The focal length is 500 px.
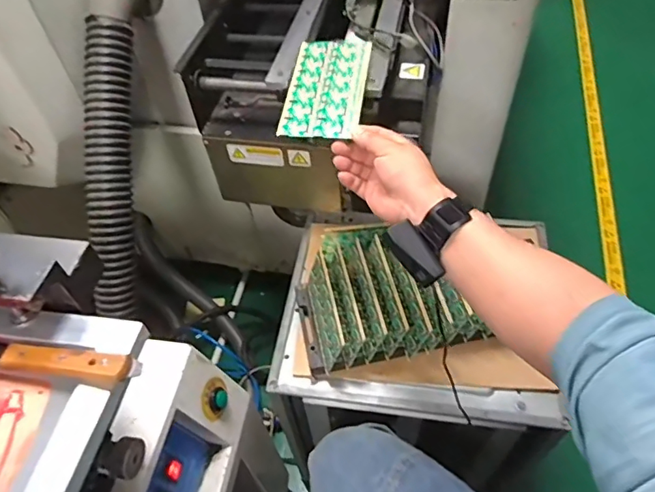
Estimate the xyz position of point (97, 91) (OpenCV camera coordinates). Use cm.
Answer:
(-38.7, -25.9, 83.9)

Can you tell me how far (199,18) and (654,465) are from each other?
931mm

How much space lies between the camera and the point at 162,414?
2.047 ft

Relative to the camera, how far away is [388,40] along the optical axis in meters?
0.72

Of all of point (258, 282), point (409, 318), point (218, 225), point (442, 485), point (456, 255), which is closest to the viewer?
point (456, 255)

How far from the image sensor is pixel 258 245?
1.42m

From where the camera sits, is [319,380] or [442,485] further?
[319,380]

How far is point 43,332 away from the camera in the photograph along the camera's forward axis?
0.43 metres

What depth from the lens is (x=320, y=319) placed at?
2.662ft

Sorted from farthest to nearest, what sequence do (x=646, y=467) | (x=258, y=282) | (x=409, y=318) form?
(x=258, y=282) → (x=409, y=318) → (x=646, y=467)

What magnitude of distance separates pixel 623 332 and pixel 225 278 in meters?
1.39

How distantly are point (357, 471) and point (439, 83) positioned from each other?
65.9 cm

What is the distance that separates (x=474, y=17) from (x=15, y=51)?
714 mm

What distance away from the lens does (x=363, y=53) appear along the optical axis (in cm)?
67.8

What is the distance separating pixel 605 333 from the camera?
0.42 metres

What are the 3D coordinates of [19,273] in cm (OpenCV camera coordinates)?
(-25.4, 2.3, 41.2)

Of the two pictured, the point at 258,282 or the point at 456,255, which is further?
the point at 258,282

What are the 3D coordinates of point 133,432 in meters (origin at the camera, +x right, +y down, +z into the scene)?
(-0.236, 0.227, 0.609)

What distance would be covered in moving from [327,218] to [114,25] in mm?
510

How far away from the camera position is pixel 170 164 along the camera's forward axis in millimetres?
1216

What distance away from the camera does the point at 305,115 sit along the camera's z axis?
2.045ft

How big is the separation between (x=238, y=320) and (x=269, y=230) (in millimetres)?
305
